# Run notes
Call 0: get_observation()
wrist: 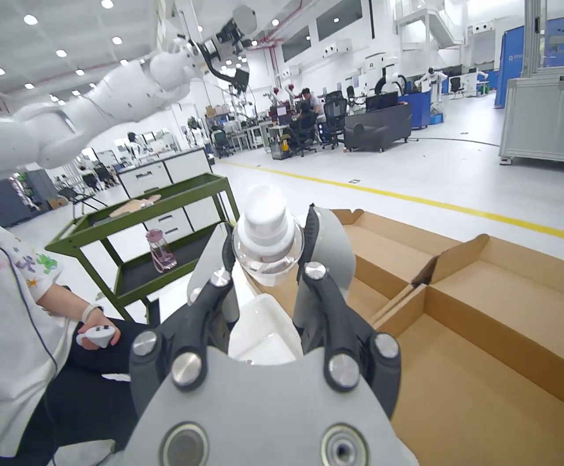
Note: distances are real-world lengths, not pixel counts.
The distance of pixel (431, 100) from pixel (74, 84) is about 871 centimetres.
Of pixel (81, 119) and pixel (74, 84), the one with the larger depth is pixel (74, 84).
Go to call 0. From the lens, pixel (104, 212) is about 100 centimetres away.
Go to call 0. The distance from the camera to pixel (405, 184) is 207 centimetres.
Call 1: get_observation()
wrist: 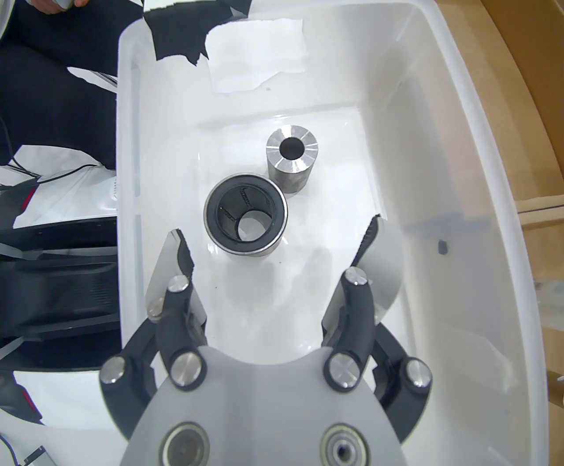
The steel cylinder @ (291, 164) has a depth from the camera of 15 centimetres.
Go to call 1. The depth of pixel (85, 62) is 40 centimetres.
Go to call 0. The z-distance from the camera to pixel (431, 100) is 377 centimetres.
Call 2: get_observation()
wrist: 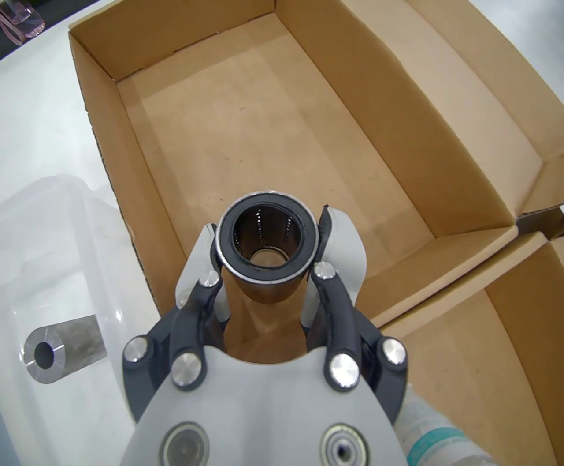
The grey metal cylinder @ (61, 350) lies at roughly 13 centimetres from the camera.
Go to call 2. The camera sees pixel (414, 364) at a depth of 16 centimetres.
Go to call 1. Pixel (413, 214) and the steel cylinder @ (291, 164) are 10 centimetres apart.
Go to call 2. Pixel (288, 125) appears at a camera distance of 20 centimetres.
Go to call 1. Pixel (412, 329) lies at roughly 17 centimetres from the camera.
